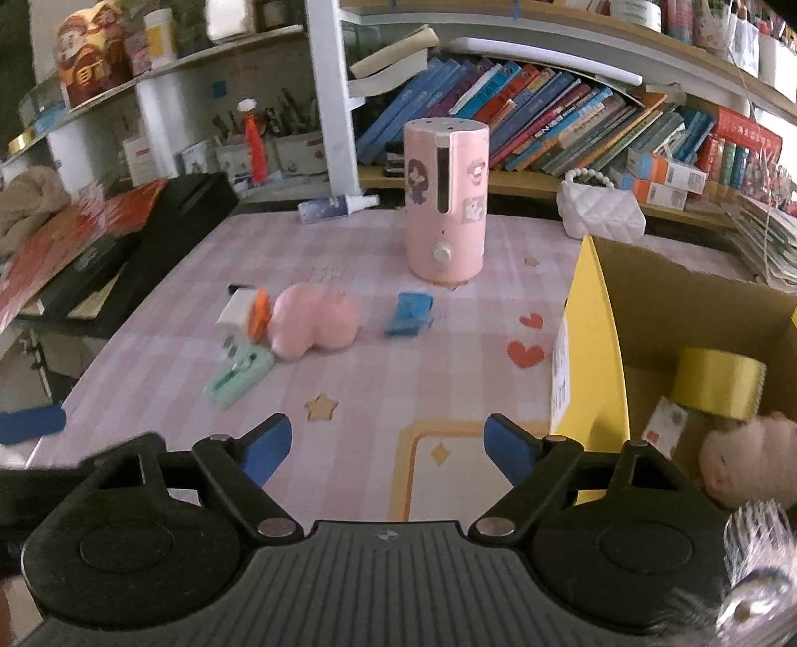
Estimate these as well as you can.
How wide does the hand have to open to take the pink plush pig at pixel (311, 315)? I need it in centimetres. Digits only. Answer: 8.0
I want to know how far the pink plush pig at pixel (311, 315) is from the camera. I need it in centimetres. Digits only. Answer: 31.0
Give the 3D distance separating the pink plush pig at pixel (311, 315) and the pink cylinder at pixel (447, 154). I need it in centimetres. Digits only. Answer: 18.5
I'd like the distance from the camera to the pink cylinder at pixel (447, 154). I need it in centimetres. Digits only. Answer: 29.9
